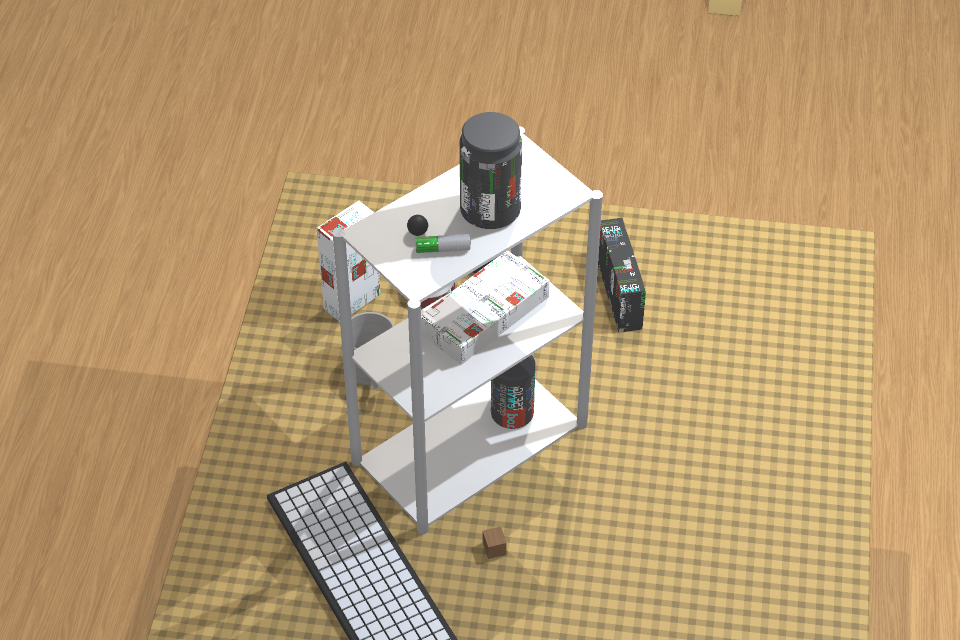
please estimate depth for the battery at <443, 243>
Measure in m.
2.51 meters

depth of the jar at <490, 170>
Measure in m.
2.46 meters

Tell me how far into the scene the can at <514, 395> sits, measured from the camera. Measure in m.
2.89 meters

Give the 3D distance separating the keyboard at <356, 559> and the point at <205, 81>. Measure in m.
2.06 meters

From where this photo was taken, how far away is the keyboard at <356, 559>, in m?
2.78 meters

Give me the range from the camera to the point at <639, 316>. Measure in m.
3.06 meters

